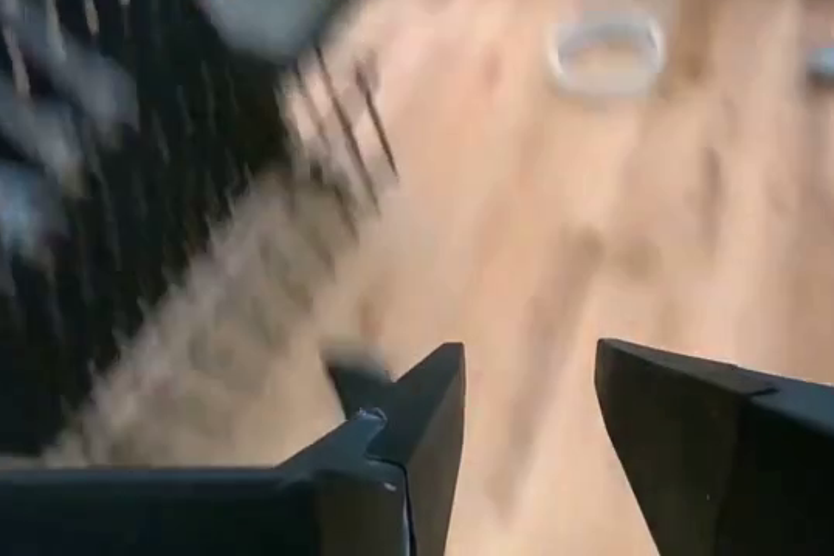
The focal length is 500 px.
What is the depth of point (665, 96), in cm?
41.3
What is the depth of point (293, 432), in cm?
32.8
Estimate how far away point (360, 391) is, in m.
0.310
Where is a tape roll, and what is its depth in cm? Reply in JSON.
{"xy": [609, 48], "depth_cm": 45.4}
